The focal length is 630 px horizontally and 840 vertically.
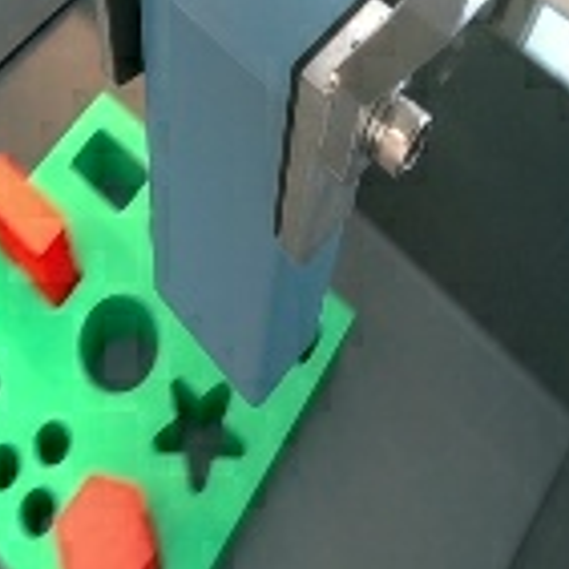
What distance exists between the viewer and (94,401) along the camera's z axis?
0.386m

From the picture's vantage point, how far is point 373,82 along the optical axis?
0.357 feet

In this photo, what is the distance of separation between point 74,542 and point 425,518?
9.33 inches

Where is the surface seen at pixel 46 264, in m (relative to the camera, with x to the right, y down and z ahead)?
(-0.146, -0.009, 0.371)

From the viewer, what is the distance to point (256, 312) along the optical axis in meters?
0.175

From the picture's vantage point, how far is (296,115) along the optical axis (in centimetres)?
12.0

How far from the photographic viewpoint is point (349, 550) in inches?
16.73

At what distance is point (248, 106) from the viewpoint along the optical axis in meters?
0.129

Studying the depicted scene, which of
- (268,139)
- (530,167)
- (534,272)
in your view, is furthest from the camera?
(534,272)

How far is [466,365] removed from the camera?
1.580 ft

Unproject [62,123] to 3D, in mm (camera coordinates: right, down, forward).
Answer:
(-189, -104, 515)

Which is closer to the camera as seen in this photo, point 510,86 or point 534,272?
point 510,86

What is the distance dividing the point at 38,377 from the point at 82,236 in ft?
0.269

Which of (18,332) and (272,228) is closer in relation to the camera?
(272,228)

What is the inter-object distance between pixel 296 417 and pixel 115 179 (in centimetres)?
21.2

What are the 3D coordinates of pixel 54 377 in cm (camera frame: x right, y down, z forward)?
(-14.6, 4.5, 38.8)

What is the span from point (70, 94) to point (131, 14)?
42.0cm

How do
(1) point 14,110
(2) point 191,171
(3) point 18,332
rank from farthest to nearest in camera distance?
(1) point 14,110
(3) point 18,332
(2) point 191,171

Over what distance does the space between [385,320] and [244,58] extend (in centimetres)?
37.6

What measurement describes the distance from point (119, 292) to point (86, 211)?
0.180 ft

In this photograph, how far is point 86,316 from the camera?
0.405m

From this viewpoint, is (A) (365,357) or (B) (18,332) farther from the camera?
(A) (365,357)

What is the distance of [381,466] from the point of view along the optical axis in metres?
0.447
